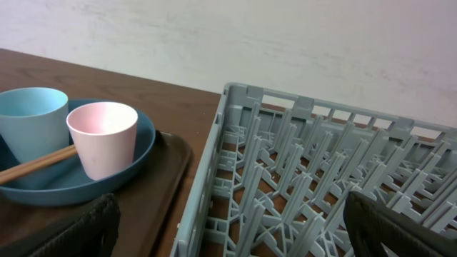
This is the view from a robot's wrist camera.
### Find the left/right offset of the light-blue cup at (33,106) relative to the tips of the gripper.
left: 24.9 cm

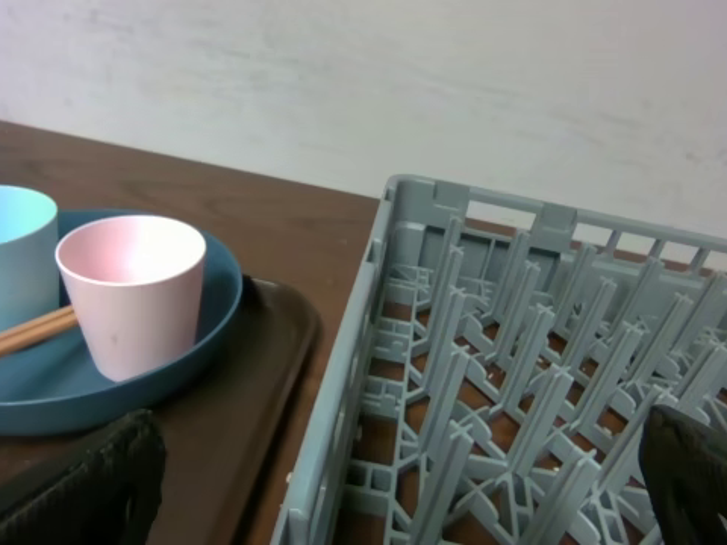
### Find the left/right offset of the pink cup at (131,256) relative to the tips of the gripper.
left: 16.2 cm

